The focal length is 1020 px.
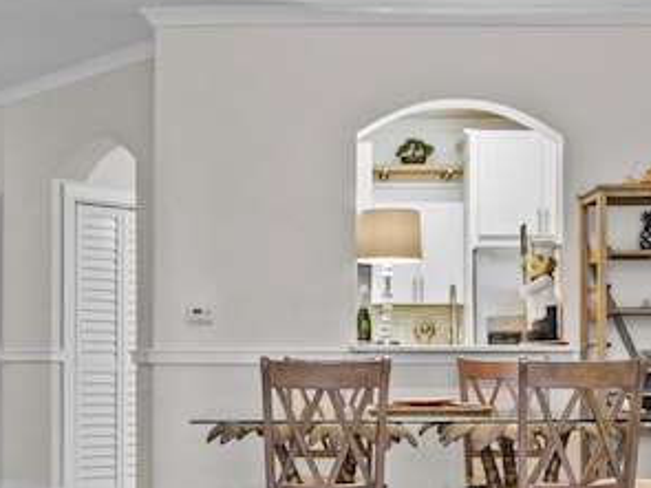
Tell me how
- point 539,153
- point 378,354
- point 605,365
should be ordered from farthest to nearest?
point 539,153 > point 378,354 > point 605,365

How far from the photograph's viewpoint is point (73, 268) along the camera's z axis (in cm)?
680

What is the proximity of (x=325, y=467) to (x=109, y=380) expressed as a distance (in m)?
2.23

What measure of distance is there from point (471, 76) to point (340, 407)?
8.36ft

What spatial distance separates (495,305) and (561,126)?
143 centimetres

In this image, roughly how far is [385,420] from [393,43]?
2.61 m

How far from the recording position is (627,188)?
494 cm

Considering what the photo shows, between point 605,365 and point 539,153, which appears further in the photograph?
point 539,153

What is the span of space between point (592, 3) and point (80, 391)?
156 inches

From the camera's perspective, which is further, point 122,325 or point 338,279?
point 122,325

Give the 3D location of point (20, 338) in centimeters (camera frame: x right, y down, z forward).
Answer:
(-203, 63, 673)

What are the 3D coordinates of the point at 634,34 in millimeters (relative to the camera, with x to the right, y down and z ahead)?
(1598, -1077, 5438)

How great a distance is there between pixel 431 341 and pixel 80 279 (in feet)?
7.80

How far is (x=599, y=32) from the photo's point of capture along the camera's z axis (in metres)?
5.44

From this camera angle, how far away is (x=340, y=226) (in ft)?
17.4

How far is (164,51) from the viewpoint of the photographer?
5375mm

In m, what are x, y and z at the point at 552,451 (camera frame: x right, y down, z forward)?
(0.77, 0.70, 3.41)

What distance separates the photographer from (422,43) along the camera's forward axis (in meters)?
5.42

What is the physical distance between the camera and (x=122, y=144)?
6317 mm

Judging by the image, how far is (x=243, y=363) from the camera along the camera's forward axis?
518cm

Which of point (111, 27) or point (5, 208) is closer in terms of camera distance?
point (111, 27)

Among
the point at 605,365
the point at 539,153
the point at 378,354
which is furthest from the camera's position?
the point at 539,153

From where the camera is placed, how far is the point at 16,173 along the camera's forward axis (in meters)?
6.80
